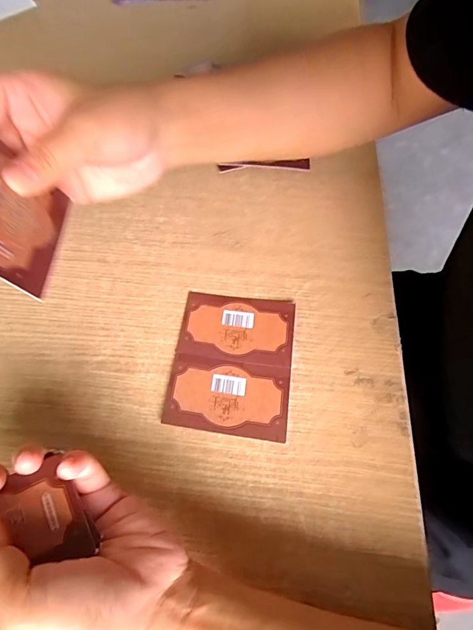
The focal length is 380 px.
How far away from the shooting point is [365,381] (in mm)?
273

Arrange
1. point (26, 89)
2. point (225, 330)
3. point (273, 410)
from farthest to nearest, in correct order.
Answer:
point (225, 330), point (273, 410), point (26, 89)

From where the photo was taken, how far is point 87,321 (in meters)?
0.283

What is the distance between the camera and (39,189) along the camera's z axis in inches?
7.76

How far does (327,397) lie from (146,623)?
0.571 feet

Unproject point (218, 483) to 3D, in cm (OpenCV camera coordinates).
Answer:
(-1.2, 10.7, 22.8)

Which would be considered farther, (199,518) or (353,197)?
(353,197)

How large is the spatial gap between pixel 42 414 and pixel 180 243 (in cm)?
17.6

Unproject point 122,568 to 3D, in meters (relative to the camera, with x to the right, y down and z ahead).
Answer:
(-0.049, 0.111, 0.150)

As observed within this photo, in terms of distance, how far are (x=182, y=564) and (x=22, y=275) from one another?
0.152 metres

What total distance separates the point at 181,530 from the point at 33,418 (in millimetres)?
124

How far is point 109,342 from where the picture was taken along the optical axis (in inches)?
10.84

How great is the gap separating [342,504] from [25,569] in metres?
0.176

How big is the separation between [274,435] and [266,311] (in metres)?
0.096

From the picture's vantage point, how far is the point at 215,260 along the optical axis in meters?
0.322

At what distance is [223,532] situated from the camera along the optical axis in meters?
0.213

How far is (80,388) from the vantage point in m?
0.255

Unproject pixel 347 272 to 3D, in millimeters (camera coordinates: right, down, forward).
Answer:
(90, -33, 323)

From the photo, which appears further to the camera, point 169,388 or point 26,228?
point 169,388

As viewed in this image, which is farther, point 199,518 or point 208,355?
point 208,355

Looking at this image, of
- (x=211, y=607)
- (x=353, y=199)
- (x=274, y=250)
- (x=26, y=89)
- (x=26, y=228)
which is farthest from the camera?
(x=353, y=199)

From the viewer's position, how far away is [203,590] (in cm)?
15.8

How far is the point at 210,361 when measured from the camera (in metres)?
0.272
